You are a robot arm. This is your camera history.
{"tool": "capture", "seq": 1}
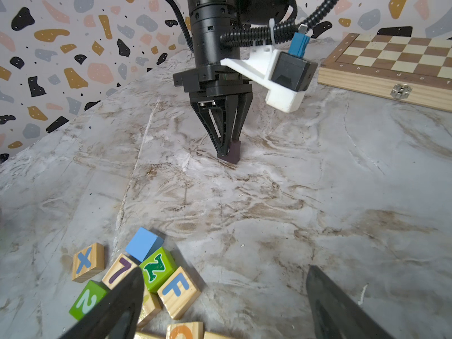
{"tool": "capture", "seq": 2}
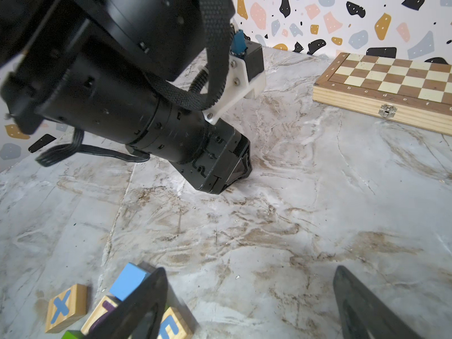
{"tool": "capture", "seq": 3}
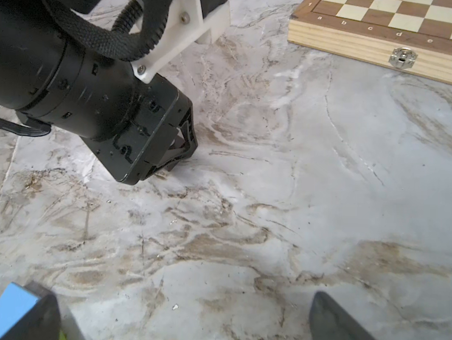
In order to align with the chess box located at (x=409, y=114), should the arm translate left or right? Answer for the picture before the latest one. Right
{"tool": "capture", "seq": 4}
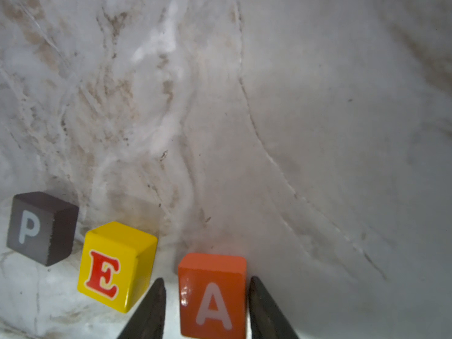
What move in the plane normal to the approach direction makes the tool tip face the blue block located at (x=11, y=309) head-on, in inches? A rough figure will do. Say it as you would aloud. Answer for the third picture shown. Left by five inches, down by four inches
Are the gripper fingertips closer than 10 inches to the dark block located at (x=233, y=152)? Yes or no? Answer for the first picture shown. Yes
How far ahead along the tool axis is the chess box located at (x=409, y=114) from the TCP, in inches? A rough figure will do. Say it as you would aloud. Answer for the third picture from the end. Eight inches
